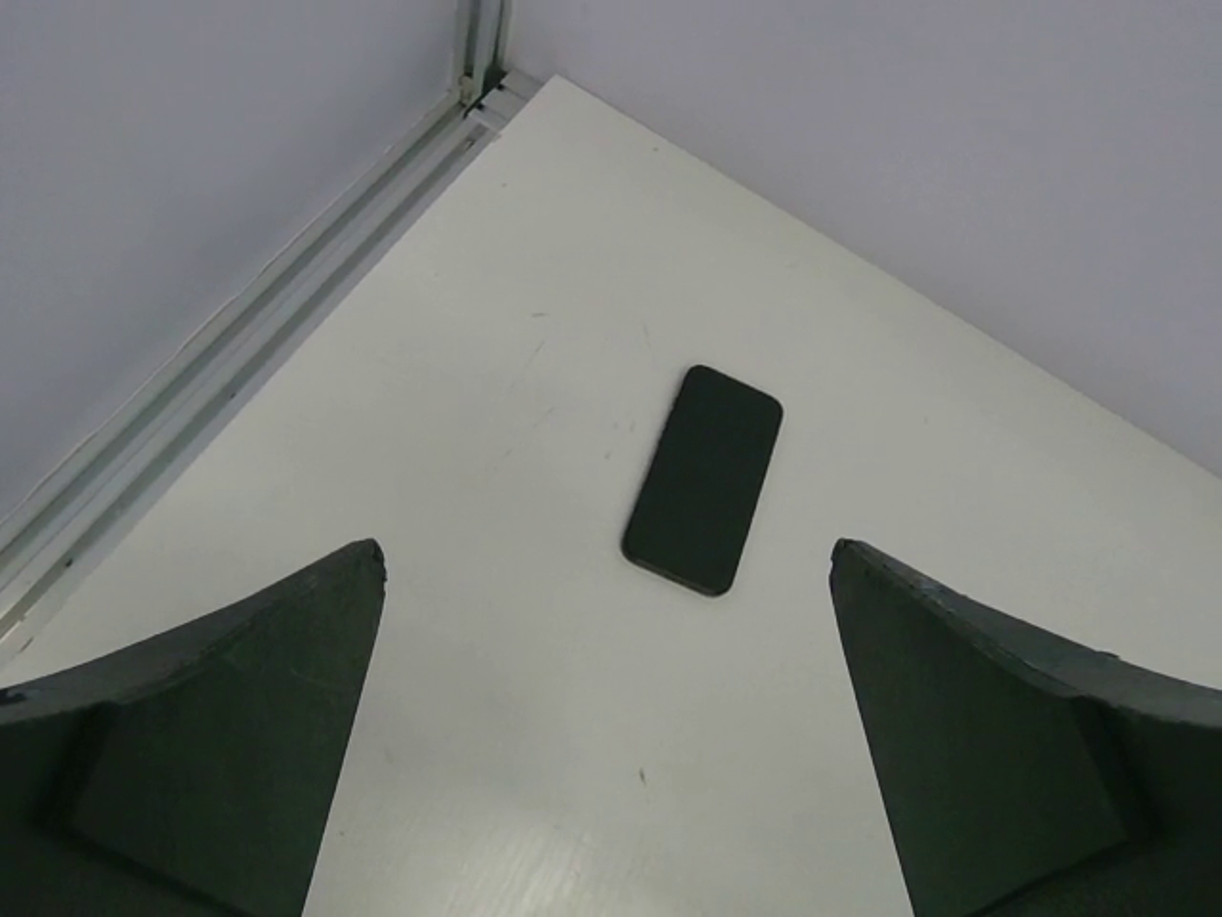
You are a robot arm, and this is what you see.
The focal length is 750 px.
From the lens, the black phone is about 17.9 inches away.
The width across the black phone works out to 2.8 inches.
